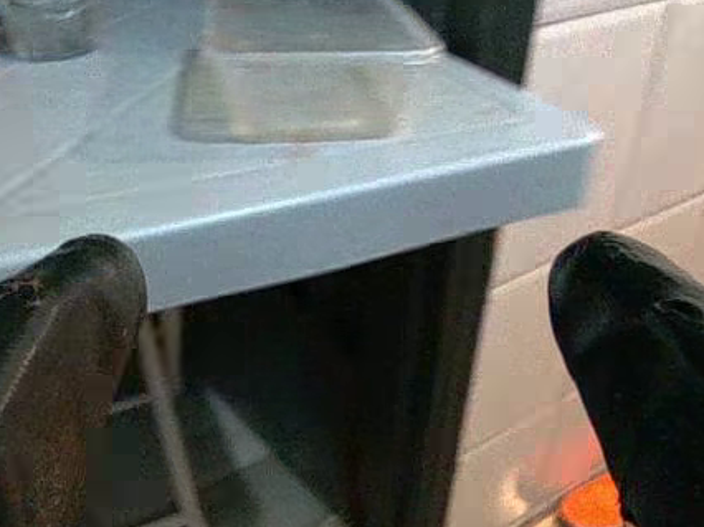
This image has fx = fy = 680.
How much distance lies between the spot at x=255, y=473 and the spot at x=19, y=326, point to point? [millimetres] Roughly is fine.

About 998 mm.

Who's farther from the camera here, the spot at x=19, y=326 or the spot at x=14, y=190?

The spot at x=14, y=190.

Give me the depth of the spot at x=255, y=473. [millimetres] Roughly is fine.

About 1011 mm.

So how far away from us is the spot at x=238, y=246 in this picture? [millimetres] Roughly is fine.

About 298 mm.

